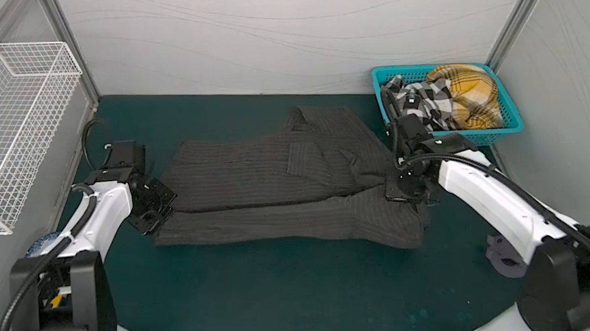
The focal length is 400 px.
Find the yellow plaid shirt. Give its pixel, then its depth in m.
(476, 104), 1.101 m
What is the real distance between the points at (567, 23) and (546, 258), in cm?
71.9
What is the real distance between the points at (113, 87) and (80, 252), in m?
0.87
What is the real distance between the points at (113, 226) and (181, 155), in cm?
51.6
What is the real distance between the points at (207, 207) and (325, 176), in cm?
30.7
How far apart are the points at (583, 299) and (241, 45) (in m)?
0.91
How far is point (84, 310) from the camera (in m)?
0.44
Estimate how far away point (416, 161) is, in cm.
62.8
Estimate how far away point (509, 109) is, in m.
1.08
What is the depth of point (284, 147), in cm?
110.4
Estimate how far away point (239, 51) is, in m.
1.15
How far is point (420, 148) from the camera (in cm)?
64.5
